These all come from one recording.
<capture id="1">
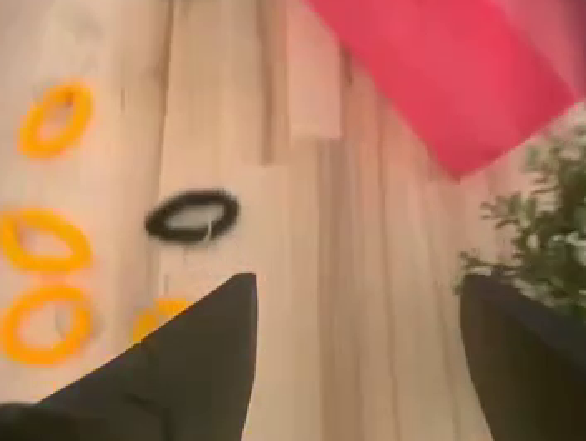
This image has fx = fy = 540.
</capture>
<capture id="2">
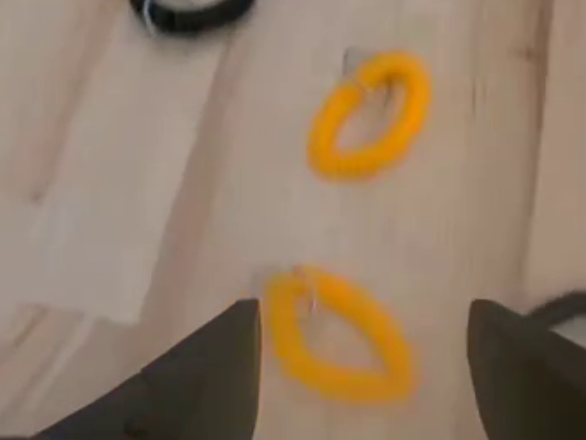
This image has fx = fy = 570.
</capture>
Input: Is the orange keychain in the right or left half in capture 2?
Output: Right
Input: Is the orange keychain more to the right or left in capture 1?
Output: Left
